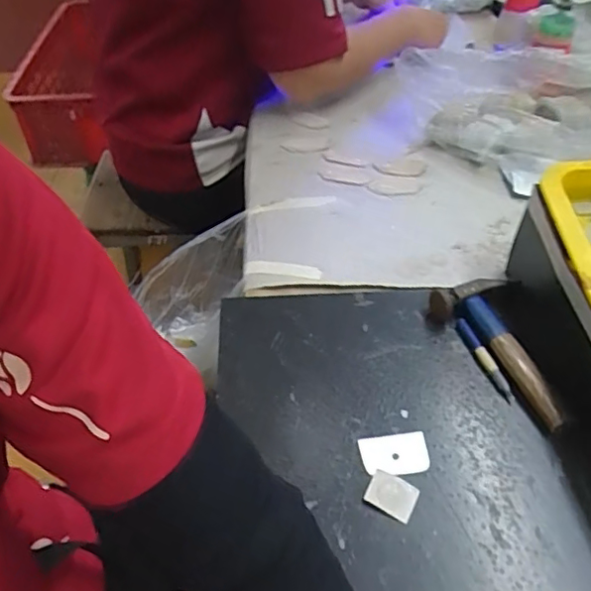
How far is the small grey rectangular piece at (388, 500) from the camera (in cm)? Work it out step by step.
Edge pixels: (369, 482), (414, 508)
Actual size: about 3.9 cm
Size in pixels = sqrt((414 - 369)^2 + (508 - 482)^2) = 52 px
Focal length: about 590 px
Distance = focal length * actual size / size in pixels = 590 * 3.9 / 52 = 44.2 cm
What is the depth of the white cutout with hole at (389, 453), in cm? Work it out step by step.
Edge pixels: (361, 459), (427, 450)
Actual size: about 5.3 cm
Size in pixels = sqrt((427 - 361)^2 + (459 - 450)^2) = 67 px
Distance = focal length * actual size / size in pixels = 590 * 5.3 / 67 = 46.7 cm
